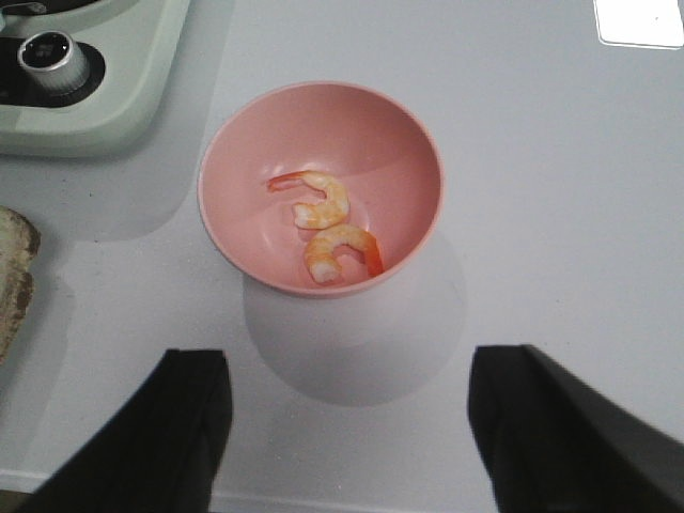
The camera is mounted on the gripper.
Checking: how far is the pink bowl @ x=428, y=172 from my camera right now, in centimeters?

29.9 centimetres.

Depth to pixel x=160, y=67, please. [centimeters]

33.5 centimetres.

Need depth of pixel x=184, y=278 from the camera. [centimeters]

32.9 centimetres.

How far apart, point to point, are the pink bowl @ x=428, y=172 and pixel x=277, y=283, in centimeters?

10.8 centimetres.

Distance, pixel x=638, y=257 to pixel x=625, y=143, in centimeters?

8.5 centimetres.

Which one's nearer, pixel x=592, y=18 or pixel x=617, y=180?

Pixel x=617, y=180.

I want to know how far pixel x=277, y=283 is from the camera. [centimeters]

26.1 centimetres.

